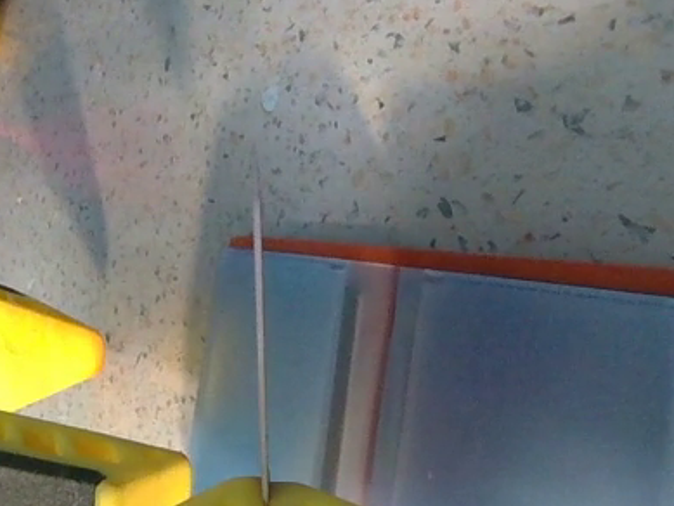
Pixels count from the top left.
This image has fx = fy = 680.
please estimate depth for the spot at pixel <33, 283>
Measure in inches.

12.2

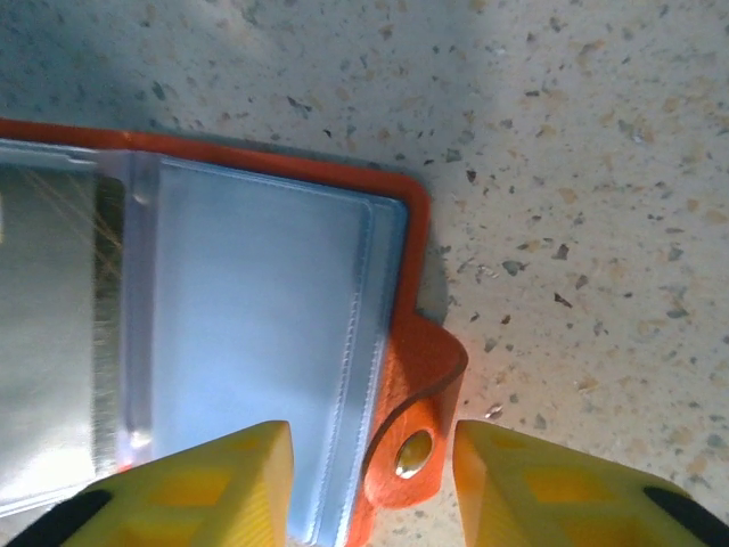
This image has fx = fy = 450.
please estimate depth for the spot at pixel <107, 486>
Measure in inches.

2.6

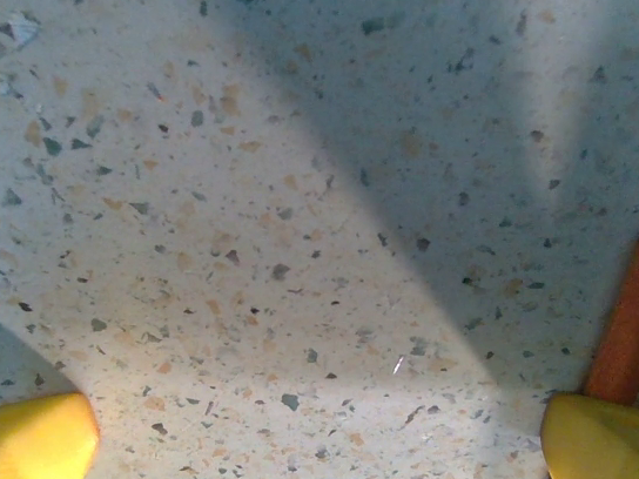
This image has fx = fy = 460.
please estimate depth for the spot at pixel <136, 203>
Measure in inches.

2.9

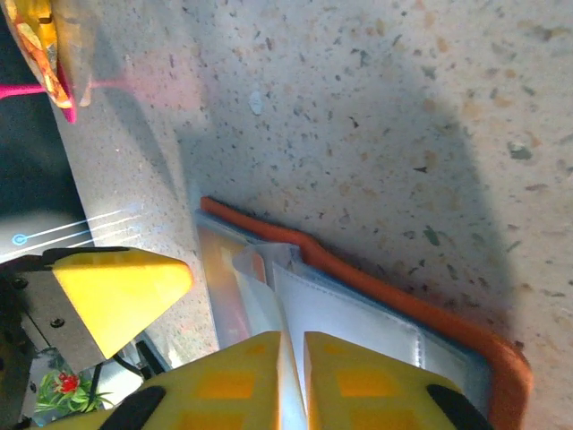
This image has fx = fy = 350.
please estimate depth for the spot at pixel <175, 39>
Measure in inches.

5.9

